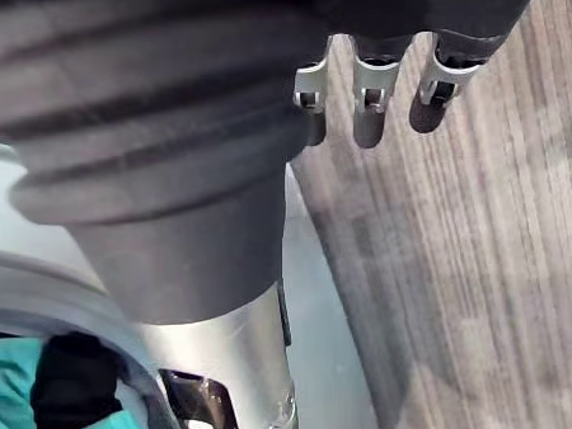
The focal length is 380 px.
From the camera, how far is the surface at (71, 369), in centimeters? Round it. 26
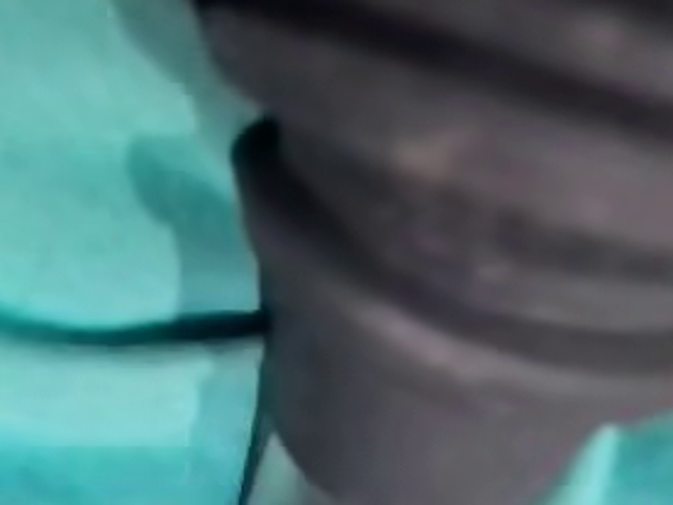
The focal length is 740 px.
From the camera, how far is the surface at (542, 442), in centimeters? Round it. 8
